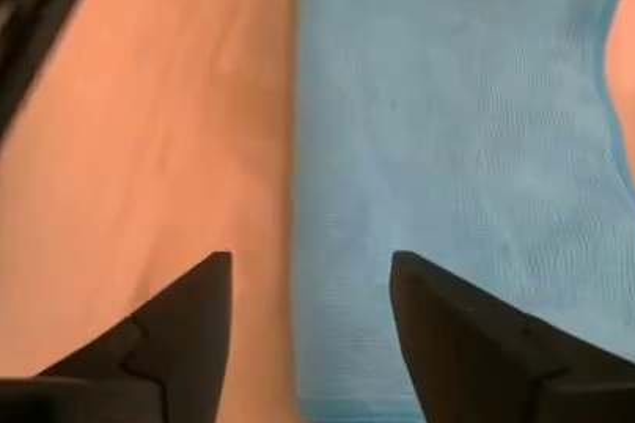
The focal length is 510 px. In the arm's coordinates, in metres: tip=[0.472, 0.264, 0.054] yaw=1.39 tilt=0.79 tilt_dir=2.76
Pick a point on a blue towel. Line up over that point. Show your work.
Blue towel: at (461, 165)
Going straight down, the gripper lands at: (263, 319)
Offset right in the picture ~ 0.082 m
Offset up in the picture ~ 0.064 m
Picture right, in the arm's axes = (cos(yaw), sin(yaw)) = (cos(1.39), sin(1.39)) = (0.180, 0.984)
Picture up, in the arm's axes = (-sin(yaw), cos(yaw)) = (-0.984, 0.180)
Move = offset right * picture right + offset up * picture up = 0.082 * (0.180, 0.984) + 0.064 * (-0.984, 0.180) = (-0.048, 0.092) m
New position = tip + move = (0.472, 0.264) + (-0.048, 0.092) = (0.424, 0.356) m
Length of the move = sqrt((-0.048)**2 + 0.092**2) = 0.104 m
Lined up already (within 0.02 m)? 0.104 >= 0.02, so no
